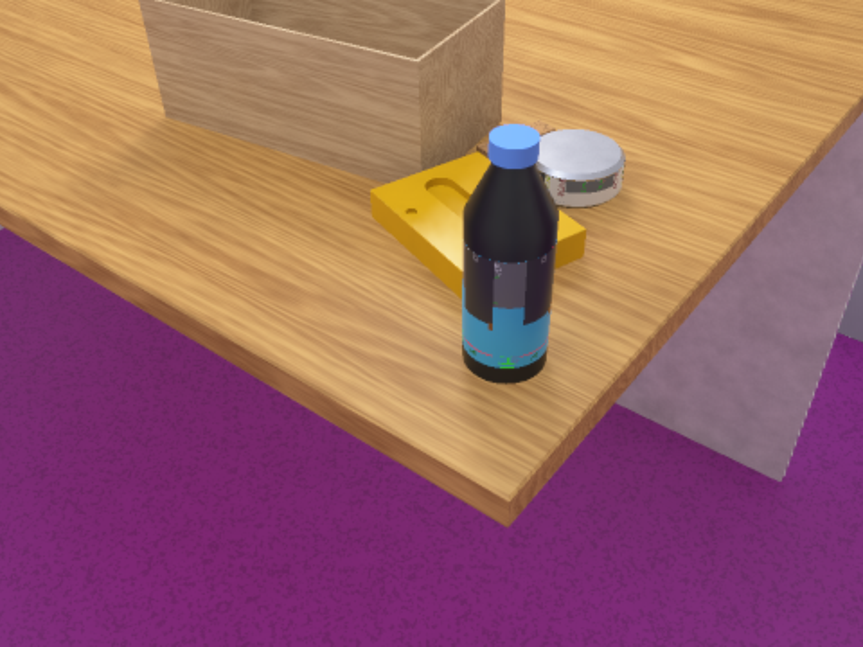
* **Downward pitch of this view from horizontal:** 41°
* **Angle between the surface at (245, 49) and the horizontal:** 90°
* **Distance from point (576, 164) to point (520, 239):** 25.5 centimetres
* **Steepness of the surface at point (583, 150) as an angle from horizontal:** 0°
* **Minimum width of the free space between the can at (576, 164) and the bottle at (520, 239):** 16.3 centimetres
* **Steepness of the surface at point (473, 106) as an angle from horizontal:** 90°
